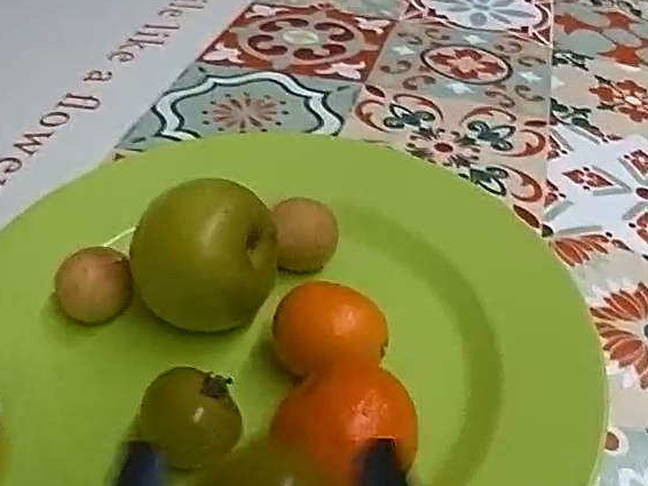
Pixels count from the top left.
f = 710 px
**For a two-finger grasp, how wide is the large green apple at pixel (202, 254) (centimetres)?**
The large green apple at pixel (202, 254): about 4.6 centimeters.

